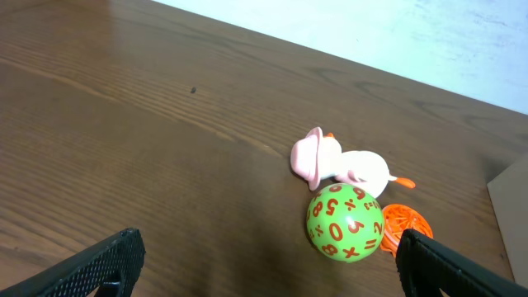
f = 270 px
Check the distance from my fingertips to the pink hat. Give it in inches.
About 7.7 inches
Is the white-and-pink toy to your left, gripper-wise? Answer yes or no.
No
How far forward is the white-and-pink toy, measured from the fingertips along where the gripper points in inches?
About 6.9 inches
